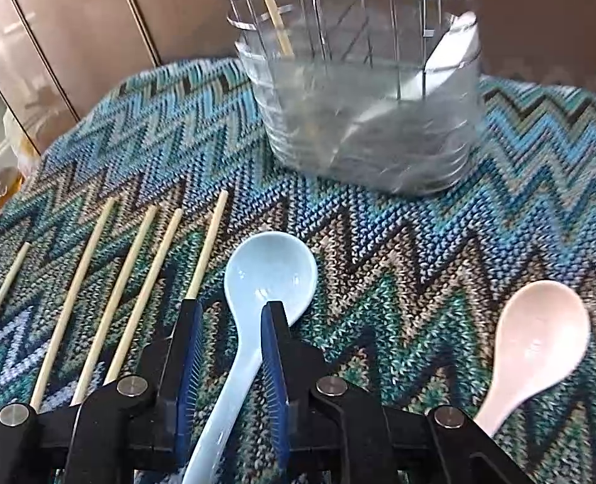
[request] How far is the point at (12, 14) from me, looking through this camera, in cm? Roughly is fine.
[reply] 44 cm
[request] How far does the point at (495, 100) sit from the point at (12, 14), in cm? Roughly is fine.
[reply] 71 cm
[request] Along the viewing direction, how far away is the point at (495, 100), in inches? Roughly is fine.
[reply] 11 in
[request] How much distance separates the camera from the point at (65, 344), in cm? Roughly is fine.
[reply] 21 cm
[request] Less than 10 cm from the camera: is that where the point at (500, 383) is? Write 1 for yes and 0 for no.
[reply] 0
